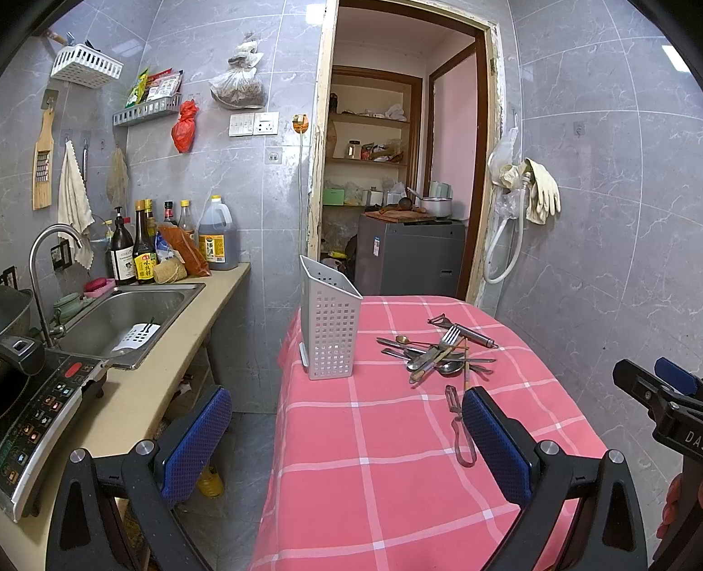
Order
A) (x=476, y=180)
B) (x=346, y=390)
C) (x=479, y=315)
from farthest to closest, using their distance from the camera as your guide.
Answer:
(x=476, y=180) > (x=479, y=315) > (x=346, y=390)

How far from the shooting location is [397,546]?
6.32 inches

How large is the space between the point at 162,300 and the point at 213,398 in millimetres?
772

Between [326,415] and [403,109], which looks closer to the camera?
[326,415]

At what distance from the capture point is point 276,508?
0.202 metres

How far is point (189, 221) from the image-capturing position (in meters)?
0.863

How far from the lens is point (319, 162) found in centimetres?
89.2

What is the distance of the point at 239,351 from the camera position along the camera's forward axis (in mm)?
1068

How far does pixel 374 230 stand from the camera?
1525 millimetres

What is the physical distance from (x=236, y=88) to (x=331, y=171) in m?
1.543

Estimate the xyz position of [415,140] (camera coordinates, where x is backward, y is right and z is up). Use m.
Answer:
(-1.994, 0.511, 1.172)

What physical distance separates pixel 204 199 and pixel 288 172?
0.314 m

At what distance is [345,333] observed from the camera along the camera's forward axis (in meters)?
0.395

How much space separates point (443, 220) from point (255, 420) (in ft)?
4.657

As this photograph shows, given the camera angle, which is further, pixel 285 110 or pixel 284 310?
pixel 284 310

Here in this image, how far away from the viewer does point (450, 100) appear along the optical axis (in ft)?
5.000

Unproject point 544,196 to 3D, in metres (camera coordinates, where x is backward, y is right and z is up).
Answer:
(-0.764, 0.662, 0.321)

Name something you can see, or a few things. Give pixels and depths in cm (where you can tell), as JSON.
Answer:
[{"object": "steel sink", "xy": [120, 319], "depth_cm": 63.8}, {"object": "holder", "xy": [329, 323], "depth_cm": 38.2}, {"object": "induction cooker", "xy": [30, 414]}, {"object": "counter", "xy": [139, 401], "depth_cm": 28.8}]
